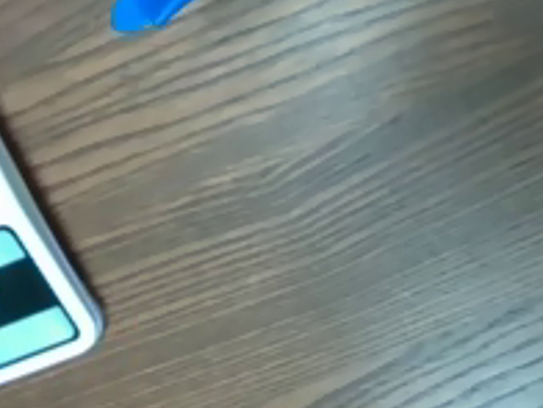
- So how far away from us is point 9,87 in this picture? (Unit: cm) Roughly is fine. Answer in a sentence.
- It's 37 cm away.
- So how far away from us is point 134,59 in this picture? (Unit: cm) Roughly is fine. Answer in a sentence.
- It's 35 cm away.
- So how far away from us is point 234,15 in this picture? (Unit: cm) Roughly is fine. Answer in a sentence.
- It's 34 cm away.
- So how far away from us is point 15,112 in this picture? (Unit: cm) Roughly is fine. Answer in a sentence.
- It's 37 cm away.
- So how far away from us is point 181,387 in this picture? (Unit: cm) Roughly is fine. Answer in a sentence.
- It's 39 cm away.
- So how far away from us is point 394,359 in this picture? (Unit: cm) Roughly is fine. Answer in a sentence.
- It's 37 cm away.
